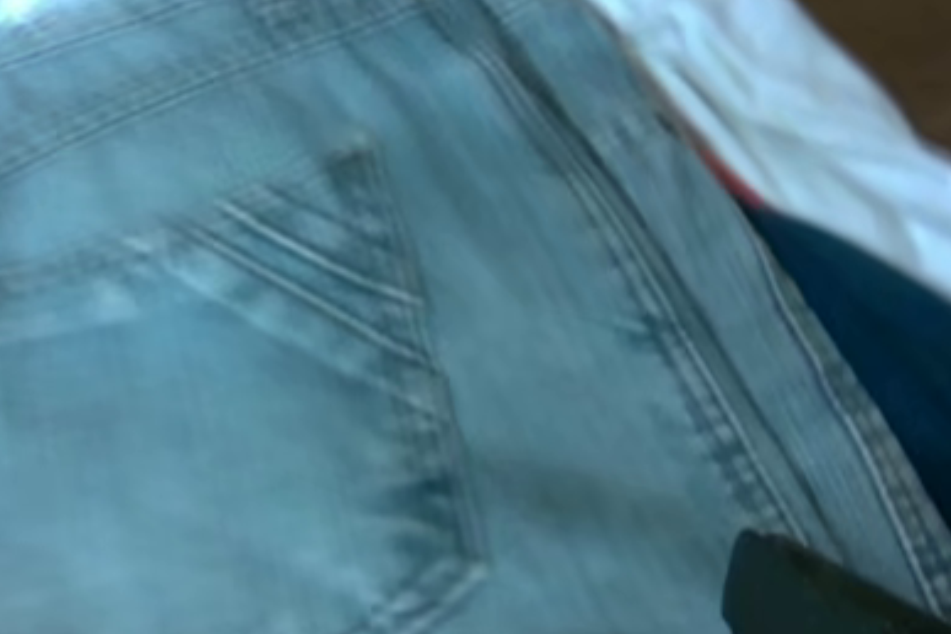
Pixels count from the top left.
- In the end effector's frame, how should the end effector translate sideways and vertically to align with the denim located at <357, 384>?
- The gripper should go 0.002 m left and 0.028 m down.
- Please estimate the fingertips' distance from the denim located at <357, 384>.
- 0.090 m in a straight line.
